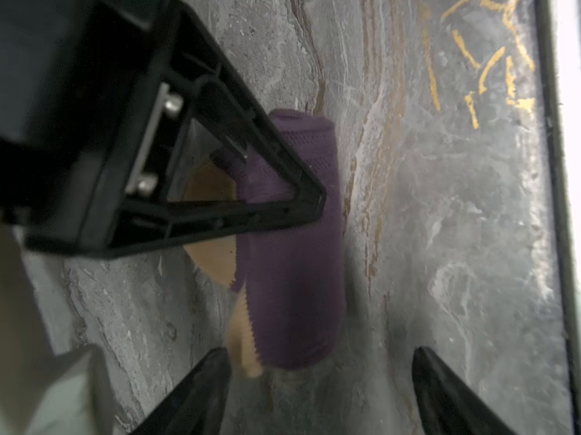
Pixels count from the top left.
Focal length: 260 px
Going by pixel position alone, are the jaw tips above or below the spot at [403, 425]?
above
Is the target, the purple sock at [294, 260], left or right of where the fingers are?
left
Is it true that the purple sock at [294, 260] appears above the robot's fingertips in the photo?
yes
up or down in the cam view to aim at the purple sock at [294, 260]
up
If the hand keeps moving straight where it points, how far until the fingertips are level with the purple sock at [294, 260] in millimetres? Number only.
30
